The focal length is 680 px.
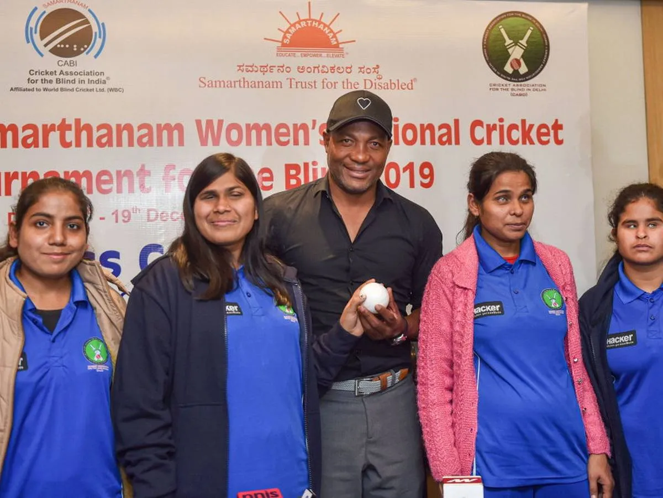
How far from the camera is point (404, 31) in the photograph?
3.63 metres

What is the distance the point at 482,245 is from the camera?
8.04 feet

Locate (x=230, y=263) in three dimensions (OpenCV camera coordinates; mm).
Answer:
(-321, 45, 2168)

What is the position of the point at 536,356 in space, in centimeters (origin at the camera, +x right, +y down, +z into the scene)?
(68, 36, 227)

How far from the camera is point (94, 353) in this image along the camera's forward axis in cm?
207

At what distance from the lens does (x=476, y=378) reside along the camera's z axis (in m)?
2.28

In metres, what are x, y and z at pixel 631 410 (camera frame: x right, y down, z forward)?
(1.05, 0.56, 2.40)

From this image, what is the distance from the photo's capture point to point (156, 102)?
11.3 ft

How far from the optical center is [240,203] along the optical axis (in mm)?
2152

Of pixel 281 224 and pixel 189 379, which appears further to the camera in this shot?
pixel 281 224

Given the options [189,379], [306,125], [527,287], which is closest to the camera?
[189,379]

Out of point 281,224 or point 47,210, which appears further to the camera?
point 281,224

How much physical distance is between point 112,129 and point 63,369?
1.74 meters

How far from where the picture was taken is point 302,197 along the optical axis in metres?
2.73

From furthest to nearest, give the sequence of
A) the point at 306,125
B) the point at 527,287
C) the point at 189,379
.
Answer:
the point at 306,125 > the point at 527,287 > the point at 189,379

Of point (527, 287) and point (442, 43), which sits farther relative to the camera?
point (442, 43)

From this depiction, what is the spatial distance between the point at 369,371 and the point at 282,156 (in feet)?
4.72

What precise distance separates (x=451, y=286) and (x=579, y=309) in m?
0.57

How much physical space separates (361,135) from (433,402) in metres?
1.04

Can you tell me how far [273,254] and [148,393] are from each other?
34.5 inches

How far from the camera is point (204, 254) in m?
2.10

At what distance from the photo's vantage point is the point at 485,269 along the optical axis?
2.42 metres

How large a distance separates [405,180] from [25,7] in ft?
6.89
